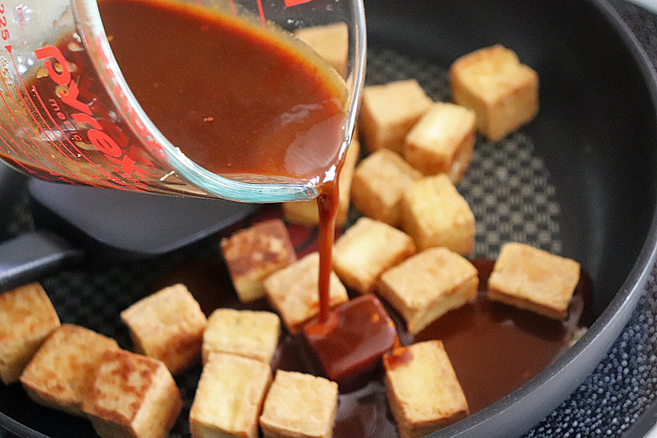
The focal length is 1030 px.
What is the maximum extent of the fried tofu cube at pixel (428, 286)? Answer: about 28 mm
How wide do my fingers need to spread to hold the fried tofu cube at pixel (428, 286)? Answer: about 20 mm
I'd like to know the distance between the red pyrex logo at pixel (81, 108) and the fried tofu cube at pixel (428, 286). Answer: about 125 mm
